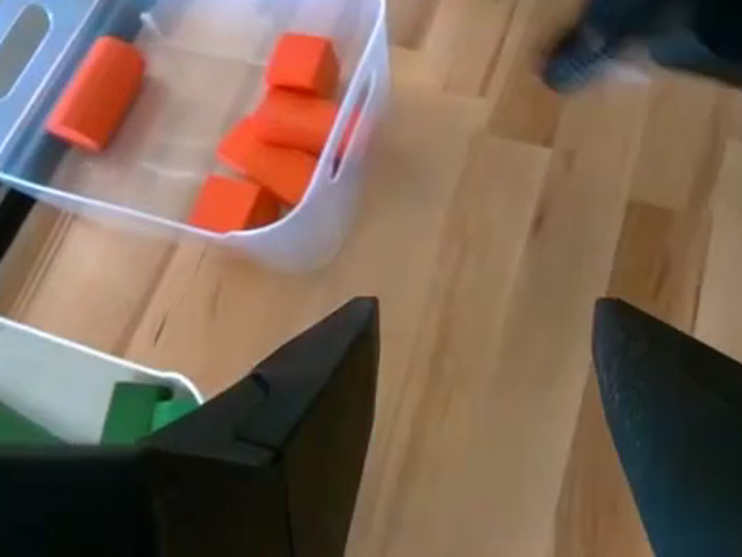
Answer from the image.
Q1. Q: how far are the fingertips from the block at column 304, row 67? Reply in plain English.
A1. Around 249 mm to the block at column 304, row 67.

